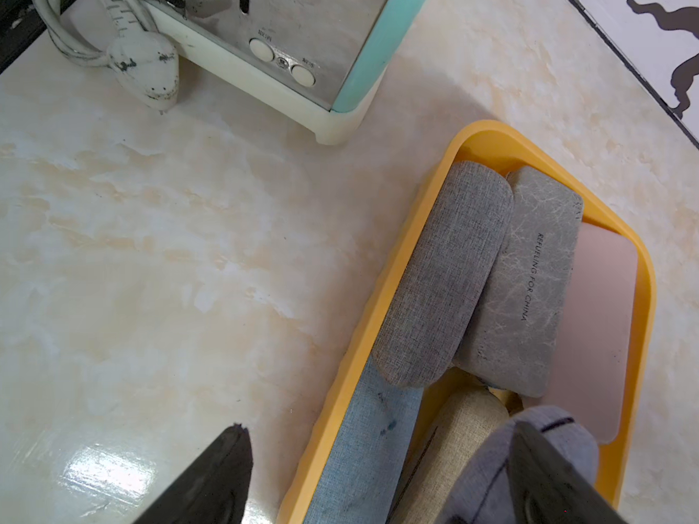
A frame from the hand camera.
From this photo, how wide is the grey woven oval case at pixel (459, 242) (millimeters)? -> 52 mm
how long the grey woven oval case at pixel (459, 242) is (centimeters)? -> 15.7 cm
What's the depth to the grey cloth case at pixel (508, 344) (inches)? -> 9.8 in
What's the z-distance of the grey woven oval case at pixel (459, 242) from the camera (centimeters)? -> 23.9 cm
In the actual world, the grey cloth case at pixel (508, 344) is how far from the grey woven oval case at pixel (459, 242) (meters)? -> 0.078 m
